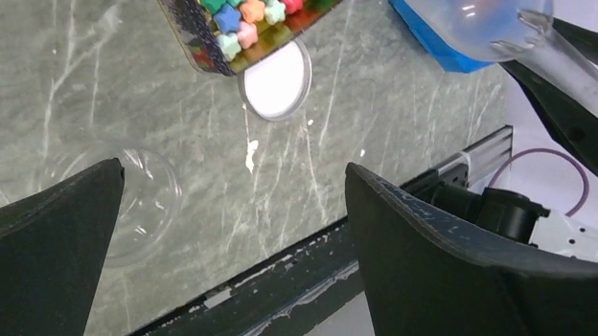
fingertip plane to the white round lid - 0.204m
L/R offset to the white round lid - right 0.029m
